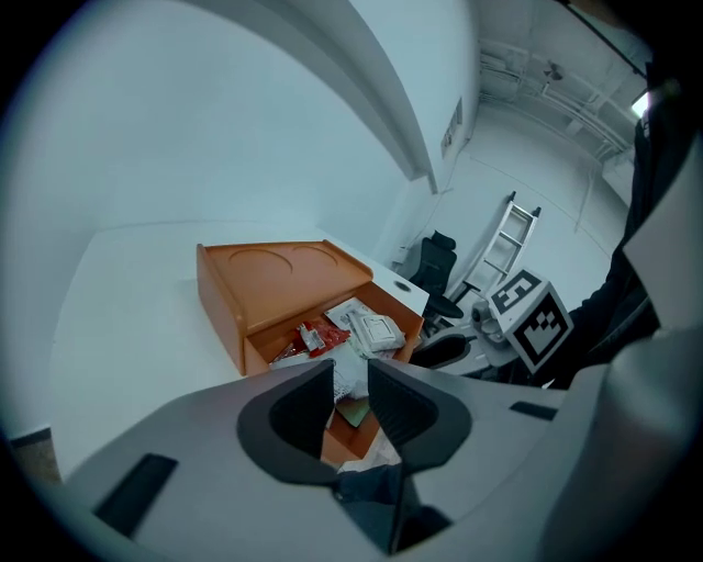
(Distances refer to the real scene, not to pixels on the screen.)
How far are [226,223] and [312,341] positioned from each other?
1.586 ft

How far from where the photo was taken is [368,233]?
1308 millimetres

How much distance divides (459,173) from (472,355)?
2405 mm

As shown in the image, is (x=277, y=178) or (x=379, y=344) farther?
(x=277, y=178)

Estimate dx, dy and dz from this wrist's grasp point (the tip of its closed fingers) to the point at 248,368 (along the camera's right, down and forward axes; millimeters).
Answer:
(-104, 30, 19)

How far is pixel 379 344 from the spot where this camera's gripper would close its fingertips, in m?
0.14

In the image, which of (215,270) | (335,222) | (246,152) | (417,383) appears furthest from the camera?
(335,222)

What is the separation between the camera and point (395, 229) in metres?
1.65

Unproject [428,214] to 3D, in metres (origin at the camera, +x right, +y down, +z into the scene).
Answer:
(0.977, -0.826, 1.916)

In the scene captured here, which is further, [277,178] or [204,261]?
[277,178]

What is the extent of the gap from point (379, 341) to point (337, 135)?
2.546ft

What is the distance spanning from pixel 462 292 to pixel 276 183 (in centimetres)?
189.3

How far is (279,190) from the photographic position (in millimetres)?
533

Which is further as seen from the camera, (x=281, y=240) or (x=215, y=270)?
(x=281, y=240)

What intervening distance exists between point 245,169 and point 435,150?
1336mm

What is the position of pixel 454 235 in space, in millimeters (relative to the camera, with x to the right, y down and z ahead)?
(1283, -554, 1855)

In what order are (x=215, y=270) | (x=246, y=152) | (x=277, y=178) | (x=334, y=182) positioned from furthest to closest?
(x=334, y=182) → (x=277, y=178) → (x=246, y=152) → (x=215, y=270)

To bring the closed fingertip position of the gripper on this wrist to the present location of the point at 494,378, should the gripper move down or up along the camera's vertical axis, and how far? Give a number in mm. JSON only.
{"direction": "down", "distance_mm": 51}

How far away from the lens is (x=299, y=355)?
0.18 metres

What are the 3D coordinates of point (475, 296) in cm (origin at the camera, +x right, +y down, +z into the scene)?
(160.0, 22.7, 186.2)

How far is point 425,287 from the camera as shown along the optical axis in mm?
1699

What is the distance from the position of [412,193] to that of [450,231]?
0.84 m

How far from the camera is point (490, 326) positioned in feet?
0.48

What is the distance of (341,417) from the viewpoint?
14.6 cm

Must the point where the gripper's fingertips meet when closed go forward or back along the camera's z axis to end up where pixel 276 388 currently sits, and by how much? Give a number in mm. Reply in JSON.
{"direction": "back", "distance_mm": 51}

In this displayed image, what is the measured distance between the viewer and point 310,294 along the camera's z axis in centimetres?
19.2

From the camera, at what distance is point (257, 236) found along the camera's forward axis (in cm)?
43.4
